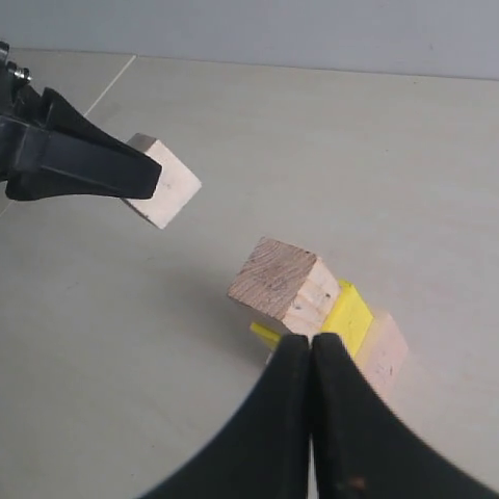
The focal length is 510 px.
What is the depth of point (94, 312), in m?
0.656
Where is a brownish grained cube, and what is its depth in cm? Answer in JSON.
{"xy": [286, 285], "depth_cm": 32.9}
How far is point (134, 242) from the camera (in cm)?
70.2
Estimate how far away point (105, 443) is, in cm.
54.0
